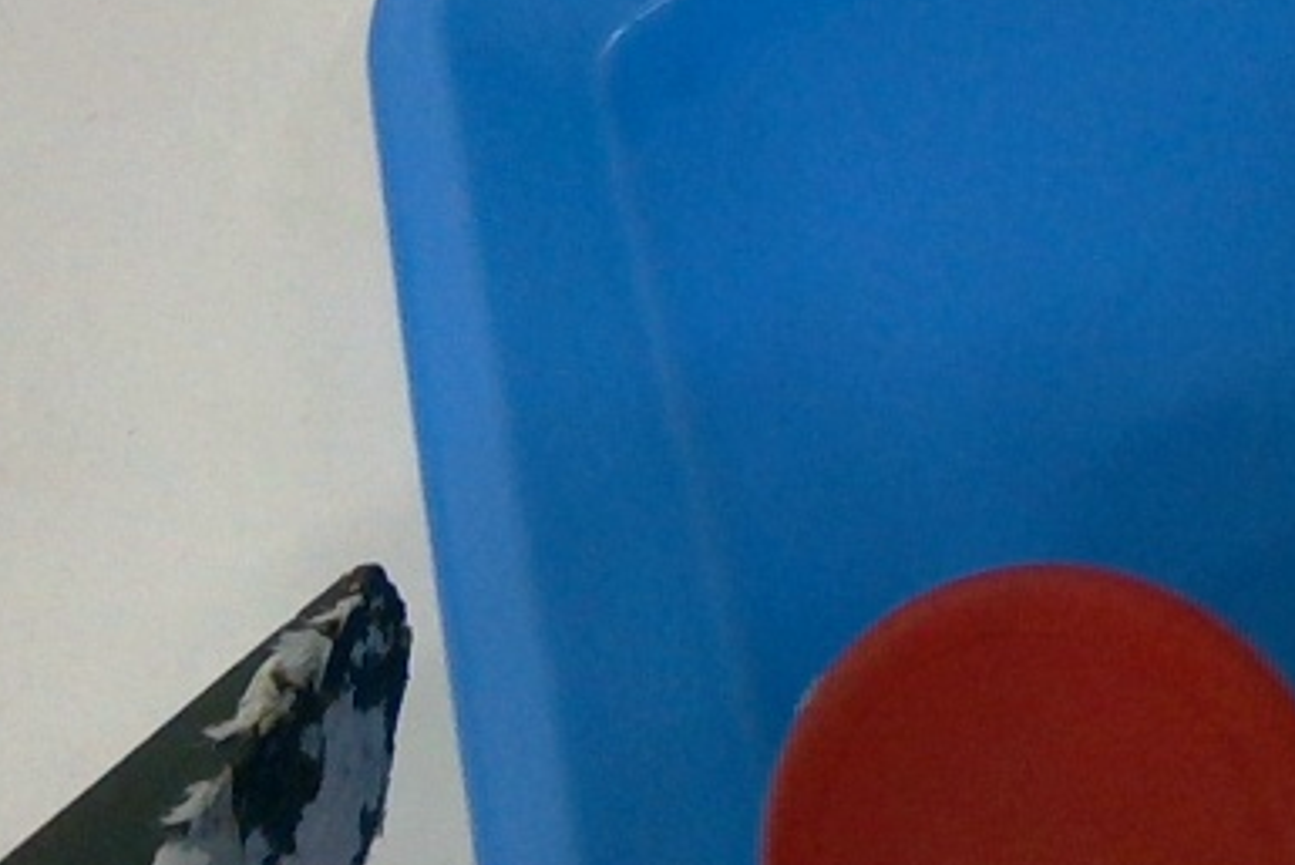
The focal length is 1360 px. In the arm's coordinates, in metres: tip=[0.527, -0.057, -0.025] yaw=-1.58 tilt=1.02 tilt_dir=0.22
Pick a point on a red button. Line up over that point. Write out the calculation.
Red button: pixel (1071, 822)
Where the gripper would land: (961, 608)
Error right in the picture ~ 0.009 m
Error up in the picture ~ -0.016 m
Picture right, in the arm's axes = (cos(yaw), sin(yaw)) = (cos(-1.58), sin(-1.58)) = (-0.009, -1.000)
Picture up, in the arm's axes = (-sin(yaw), cos(yaw)) = (1.000, -0.009)
Move = error right * picture right + error up * picture up = 0.009 * (-0.009, -1.000) + (-0.016) * (1.000, -0.009) = (-0.016, -0.009) m
Goal = tip + move = (0.527, -0.057) + (-0.016, -0.009) = (0.511, -0.066) m
Distance to move = sqrt((-0.016)**2 + (-0.009)**2) = 0.018 m
Lined up to begin with (within 0.02 m)? 0.018 < 0.02, so yes
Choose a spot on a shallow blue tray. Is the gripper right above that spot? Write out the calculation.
Shallow blue tray: pixel (435, 304)
Where the gripper would land: (961, 608)
Error right in the picture ~ -0.074 m
Error up in the picture ~ 0.052 m
Picture right, in the arm's axes = (cos(yaw), sin(yaw)) = (cos(-1.58), sin(-1.58)) = (-0.009, -1.000)
Picture up, in the arm's axes = (-sin(yaw), cos(yaw)) = (1.000, -0.009)
Move = error right * picture right + error up * picture up = -0.074 * (-0.009, -1.000) + 0.052 * (1.000, -0.009) = (0.053, 0.074) m
Goal = tip + move = (0.527, -0.057) + (0.053, 0.074) = (0.580, 0.017) m
Distance to move = sqrt(0.053**2 + 0.074**2) = 0.091 m
Lined up (within 0.02 m)? 0.091 >= 0.02, so no
